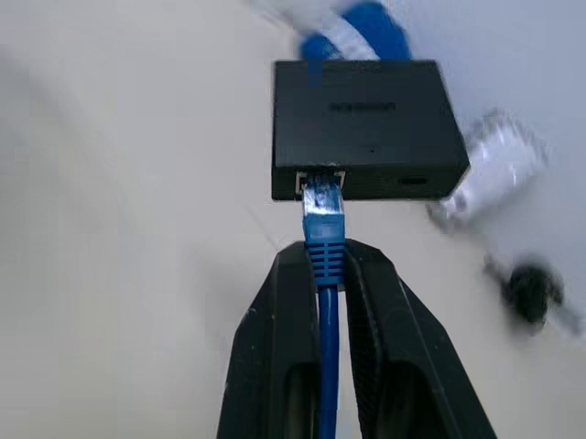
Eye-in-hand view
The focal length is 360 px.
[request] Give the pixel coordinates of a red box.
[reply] No red box in view, so I can't say.
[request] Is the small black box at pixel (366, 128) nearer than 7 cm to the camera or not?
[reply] No
